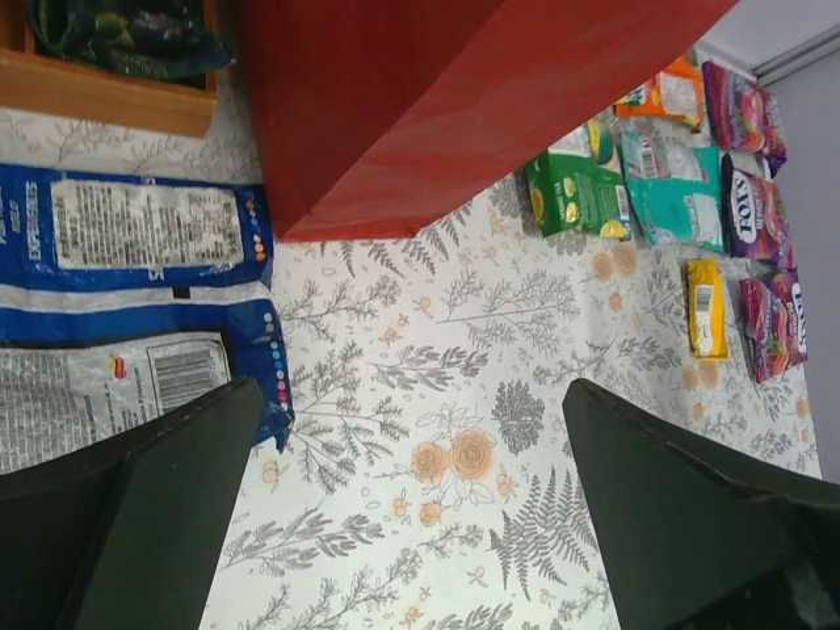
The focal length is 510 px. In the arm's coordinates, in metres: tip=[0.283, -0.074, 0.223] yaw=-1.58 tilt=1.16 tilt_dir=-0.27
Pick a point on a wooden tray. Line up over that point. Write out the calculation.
Wooden tray: pixel (36, 82)
Going straight down, the gripper lands at: (245, 411)
Gap right in the image ≈ -0.129 m
Gap up in the image ≈ 0.167 m
Image right, in the arm's axes = (cos(yaw), sin(yaw)) = (cos(-1.58), sin(-1.58)) = (-0.009, -1.000)
Image up, in the arm's axes = (-sin(yaw), cos(yaw)) = (1.000, -0.009)
Move = gap right · image right + gap up · image up = -0.129 · (-0.009, -1.000) + 0.167 · (1.000, -0.009) = (0.168, 0.127) m
Target = tip + move = (0.283, -0.074) + (0.168, 0.127) = (0.451, 0.053) m
Length of the move = √(0.168² + 0.127²) = 0.211 m
Lined up already (within 0.02 m)? 0.211 ≥ 0.02, so no
